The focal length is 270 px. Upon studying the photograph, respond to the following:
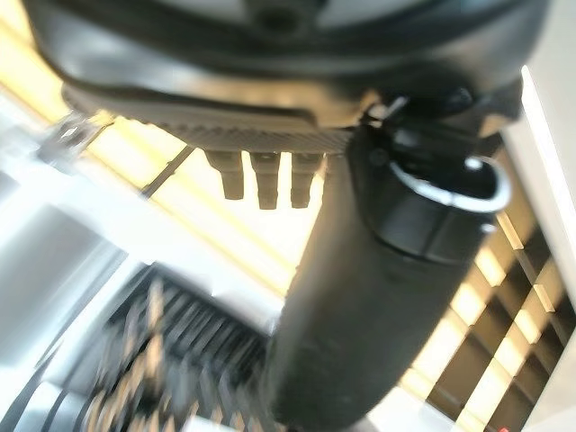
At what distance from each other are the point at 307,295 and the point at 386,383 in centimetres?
3.8

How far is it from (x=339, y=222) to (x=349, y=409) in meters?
0.067

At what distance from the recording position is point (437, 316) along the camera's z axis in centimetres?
6.6

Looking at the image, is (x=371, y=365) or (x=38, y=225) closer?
(x=371, y=365)

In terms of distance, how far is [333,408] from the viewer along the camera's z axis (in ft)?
0.295

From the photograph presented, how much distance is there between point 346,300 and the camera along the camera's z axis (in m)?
0.066

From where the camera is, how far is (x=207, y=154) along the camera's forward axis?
0.094 meters

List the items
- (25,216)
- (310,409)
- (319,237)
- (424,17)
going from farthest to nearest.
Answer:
(25,216) → (310,409) → (319,237) → (424,17)

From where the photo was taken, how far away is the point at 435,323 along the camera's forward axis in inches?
2.69

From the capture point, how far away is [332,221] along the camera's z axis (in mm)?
62

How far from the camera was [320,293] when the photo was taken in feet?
0.229

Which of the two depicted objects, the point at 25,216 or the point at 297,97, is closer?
the point at 297,97

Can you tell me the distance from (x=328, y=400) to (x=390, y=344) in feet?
0.112

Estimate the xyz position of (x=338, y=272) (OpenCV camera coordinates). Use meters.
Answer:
(0.009, 0.010, 0.064)

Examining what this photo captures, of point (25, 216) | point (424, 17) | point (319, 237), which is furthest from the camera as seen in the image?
point (25, 216)

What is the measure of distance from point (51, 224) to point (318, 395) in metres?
0.376

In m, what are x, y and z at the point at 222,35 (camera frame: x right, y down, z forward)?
(-0.012, -0.031, 0.044)

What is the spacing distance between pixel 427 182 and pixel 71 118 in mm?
430

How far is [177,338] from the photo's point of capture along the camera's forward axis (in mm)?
355

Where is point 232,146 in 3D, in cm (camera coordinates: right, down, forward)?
(-1.9, -2.3, 7.7)

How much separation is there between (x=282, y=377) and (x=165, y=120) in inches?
3.38

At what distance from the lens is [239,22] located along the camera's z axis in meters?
0.043

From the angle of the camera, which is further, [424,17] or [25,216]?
[25,216]
